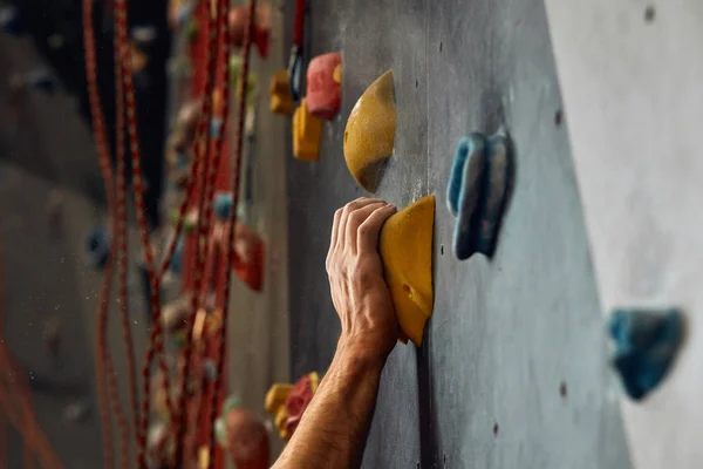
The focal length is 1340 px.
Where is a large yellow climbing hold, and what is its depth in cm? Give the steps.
Position in the image: (410, 265)
Endpoints: (409, 205), (413, 342)
Size in the image = √((413 − 409)² + (342 − 205)²) = 137 px
Actual size ≈ 16.3 cm
Distance = focal length × actual size / size in the image = 1340 × 16.3 / 137 = 159.4 cm
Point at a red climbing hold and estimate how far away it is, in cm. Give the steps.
Position in the image: (325, 86)
Endpoints: (322, 119), (326, 54)
Size in the image = √((326 − 322)² + (119 − 54)²) = 65 px
Actual size ≈ 9.4 cm
Distance = focal length × actual size / size in the image = 1340 × 9.4 / 65 = 193.8 cm
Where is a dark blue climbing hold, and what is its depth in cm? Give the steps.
Position in the image: (478, 192)
Endpoints: (469, 257), (484, 136)
Size in the image = √((484 − 469)² + (257 − 136)²) = 122 px
Actual size ≈ 12.6 cm
Distance = focal length × actual size / size in the image = 1340 × 12.6 / 122 = 138.4 cm
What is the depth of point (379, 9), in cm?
176.1
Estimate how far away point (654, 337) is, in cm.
113.7
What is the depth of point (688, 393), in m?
1.11
